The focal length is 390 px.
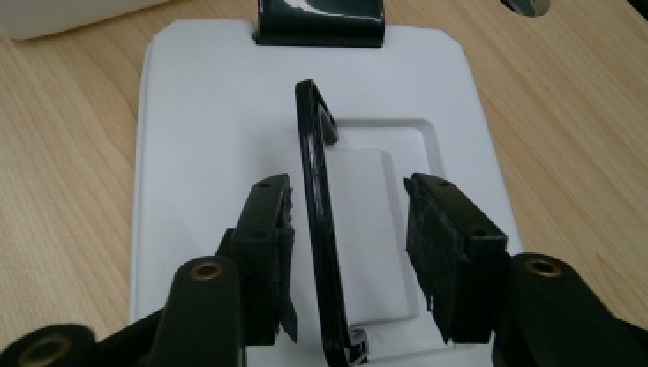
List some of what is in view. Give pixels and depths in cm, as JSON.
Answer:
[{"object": "black latch", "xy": [320, 11], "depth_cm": 19.7}, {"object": "thin black handle", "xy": [315, 186], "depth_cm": 11.3}]

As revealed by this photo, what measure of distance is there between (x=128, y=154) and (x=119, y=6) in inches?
3.37

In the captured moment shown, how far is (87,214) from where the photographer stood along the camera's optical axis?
0.178 metres

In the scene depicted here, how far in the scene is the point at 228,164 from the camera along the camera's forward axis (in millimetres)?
172

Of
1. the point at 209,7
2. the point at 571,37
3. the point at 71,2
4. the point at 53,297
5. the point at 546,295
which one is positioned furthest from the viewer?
the point at 571,37

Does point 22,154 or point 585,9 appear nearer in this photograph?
point 22,154

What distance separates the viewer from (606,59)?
0.283m

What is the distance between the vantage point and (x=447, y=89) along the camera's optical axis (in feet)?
0.691

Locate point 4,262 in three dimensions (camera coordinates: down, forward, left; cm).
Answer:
(3.4, 16.4, 14.0)

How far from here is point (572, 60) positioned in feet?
0.903

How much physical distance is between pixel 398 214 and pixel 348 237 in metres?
0.028

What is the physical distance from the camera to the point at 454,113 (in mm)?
206

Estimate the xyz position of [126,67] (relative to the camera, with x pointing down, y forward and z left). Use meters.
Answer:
(-0.063, 0.206, 0.108)

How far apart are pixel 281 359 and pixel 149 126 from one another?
115mm

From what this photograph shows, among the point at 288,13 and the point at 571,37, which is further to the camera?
the point at 571,37

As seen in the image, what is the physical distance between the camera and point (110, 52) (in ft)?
0.680

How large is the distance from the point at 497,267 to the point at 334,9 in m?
0.165

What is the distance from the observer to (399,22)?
0.841 feet
